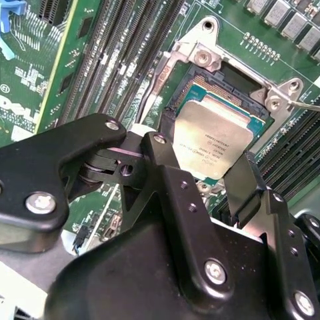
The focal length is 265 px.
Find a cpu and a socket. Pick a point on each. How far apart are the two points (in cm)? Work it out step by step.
Cpu: at (216, 136), depth ≈ 15.1 cm
Socket: at (223, 91), depth ≈ 14.4 cm
Offset across the image ≈ 2.4 cm
Depth offset = 15.1 − 14.4 = 0.7 cm
Distance = √(offset across the image² + depth offset²) = √(2.4² + 0.7²) = 2.5 cm
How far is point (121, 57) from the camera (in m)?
0.136
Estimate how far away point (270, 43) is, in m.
0.131
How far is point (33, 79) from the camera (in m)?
0.147
